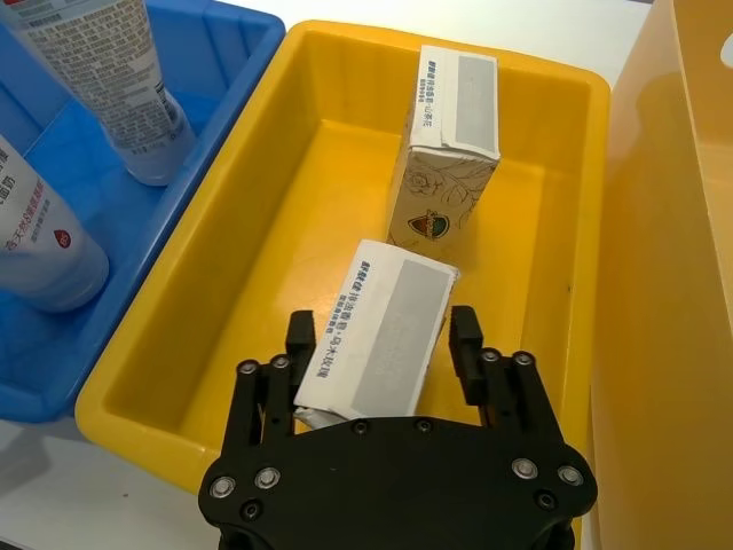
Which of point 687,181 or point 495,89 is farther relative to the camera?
point 495,89

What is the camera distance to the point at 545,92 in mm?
241

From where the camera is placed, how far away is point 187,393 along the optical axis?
0.22 meters

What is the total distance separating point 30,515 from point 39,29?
21.9 centimetres

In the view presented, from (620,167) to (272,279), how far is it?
0.633 feet

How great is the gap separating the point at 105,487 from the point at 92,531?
1.9 cm

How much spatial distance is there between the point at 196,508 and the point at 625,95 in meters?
0.30

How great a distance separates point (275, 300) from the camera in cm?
24.9

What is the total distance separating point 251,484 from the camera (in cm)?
10.6

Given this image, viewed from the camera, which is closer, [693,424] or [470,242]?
[693,424]

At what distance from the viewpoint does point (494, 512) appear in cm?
9.8

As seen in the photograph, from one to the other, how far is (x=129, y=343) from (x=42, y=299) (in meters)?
0.10

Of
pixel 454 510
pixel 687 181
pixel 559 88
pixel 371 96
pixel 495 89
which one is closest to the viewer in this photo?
pixel 454 510

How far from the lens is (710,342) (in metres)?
0.13

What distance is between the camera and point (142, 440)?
15.8 cm

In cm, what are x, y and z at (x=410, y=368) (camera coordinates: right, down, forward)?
(1.3, 2.9, 13.8)

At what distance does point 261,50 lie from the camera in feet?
0.82

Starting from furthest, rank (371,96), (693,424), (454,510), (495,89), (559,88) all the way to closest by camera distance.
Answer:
(371,96) > (559,88) > (495,89) > (693,424) > (454,510)

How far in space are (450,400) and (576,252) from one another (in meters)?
0.09

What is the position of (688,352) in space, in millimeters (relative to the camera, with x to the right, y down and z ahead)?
(104, 25, 145)

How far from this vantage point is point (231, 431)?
0.13 meters

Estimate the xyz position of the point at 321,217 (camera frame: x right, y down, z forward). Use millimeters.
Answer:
(-29, -35, 273)

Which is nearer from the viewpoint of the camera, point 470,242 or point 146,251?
point 146,251
